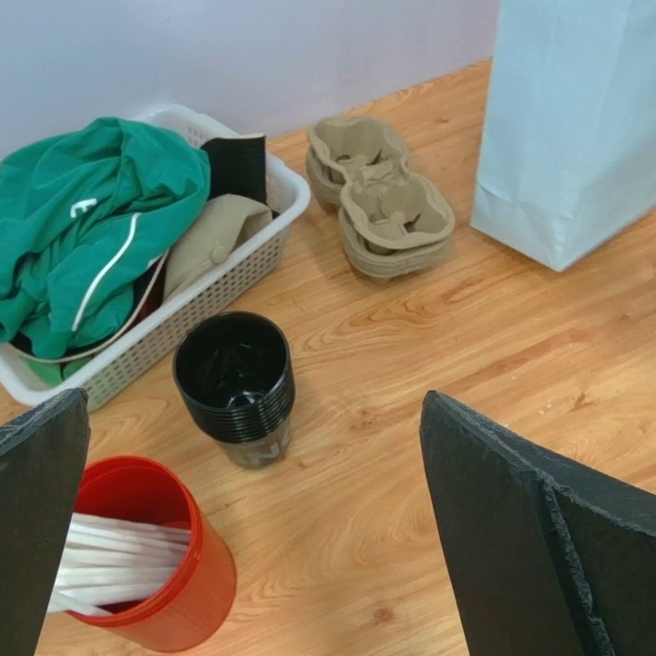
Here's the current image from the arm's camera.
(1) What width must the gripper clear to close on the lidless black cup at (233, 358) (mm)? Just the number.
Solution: 91
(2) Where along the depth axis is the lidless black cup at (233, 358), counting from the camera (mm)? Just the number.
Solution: 499
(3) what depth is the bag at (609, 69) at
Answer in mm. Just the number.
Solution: 444
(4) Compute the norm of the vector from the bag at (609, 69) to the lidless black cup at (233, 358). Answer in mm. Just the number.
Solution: 366
